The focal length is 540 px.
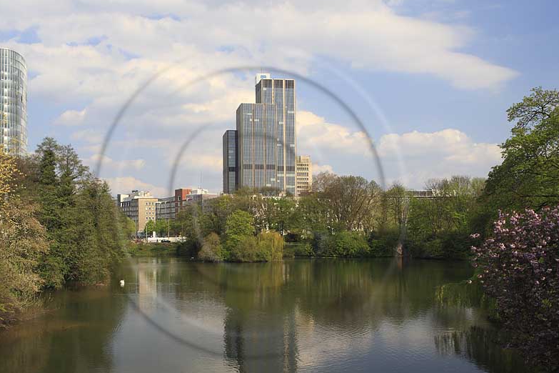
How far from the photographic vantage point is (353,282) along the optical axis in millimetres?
39377

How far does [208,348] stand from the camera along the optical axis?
19031mm

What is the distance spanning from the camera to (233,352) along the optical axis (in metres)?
18.5

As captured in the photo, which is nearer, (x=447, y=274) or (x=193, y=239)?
(x=447, y=274)

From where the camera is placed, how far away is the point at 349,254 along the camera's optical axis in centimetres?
6211

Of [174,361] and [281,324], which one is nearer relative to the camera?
[174,361]

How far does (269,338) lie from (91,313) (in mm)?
10838

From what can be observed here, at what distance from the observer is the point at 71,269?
3458 centimetres

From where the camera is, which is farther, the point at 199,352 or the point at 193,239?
the point at 193,239

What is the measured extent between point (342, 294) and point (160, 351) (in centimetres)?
1631

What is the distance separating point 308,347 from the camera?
62.8 feet

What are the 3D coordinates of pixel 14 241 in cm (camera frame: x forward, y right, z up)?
(2536, -1280, -264)

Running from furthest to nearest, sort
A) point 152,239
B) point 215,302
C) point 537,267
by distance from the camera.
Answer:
point 152,239 > point 215,302 > point 537,267

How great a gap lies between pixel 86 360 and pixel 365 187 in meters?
45.0

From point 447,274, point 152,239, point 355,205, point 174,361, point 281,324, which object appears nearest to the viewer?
point 174,361

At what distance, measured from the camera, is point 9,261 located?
2288 centimetres

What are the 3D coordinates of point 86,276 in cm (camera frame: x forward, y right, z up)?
(3493, -1280, -593)

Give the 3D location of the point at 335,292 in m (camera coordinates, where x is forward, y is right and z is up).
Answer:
(33.93, 3.52, -6.65)

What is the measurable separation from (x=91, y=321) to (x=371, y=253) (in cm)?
4196

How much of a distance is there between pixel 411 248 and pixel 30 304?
4346 cm

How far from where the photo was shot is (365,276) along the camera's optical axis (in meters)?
42.8

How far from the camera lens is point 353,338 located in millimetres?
20789

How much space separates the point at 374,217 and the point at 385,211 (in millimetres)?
2524
